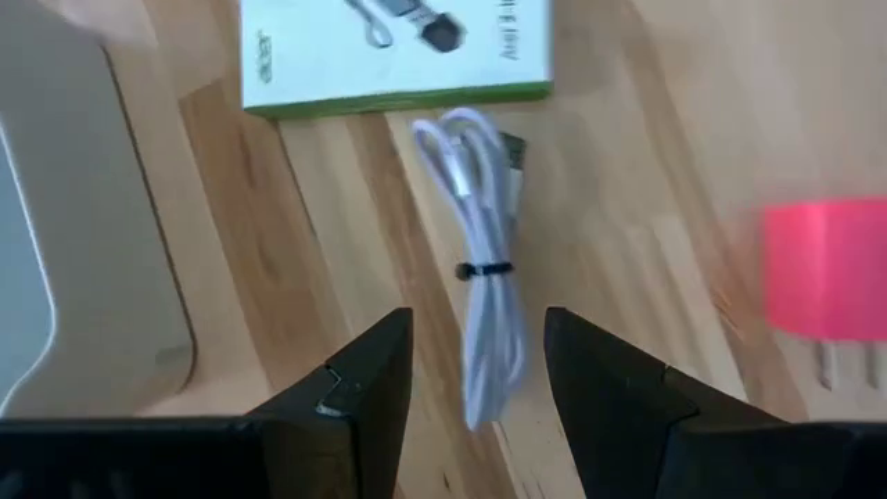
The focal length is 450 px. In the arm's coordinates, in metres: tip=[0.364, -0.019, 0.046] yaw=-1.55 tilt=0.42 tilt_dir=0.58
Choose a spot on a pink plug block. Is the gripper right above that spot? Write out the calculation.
Pink plug block: at (826, 236)
Spot straight below the gripper: (505, 312)
Offset right in the picture ≈ 0.088 m
Offset up in the picture ≈ 0.024 m
Picture right, in the arm's axes = (cos(yaw), sin(yaw)) = (cos(-1.55), sin(-1.55)) = (0.021, -1.000)
Picture up, in the arm's axes = (-sin(yaw), cos(yaw)) = (1.000, 0.021)
Move = offset right * picture right + offset up * picture up = 0.088 * (0.021, -1.000) + 0.024 * (1.000, 0.021) = (0.026, -0.087) m
Target = tip + move = (0.364, -0.019) + (0.026, -0.087) = (0.390, -0.106) m
Length of the move = sqrt(0.026^2 + (-0.087)^2) = 0.091 m
Lined up (within 0.02 m)? 0.091 >= 0.02, so no
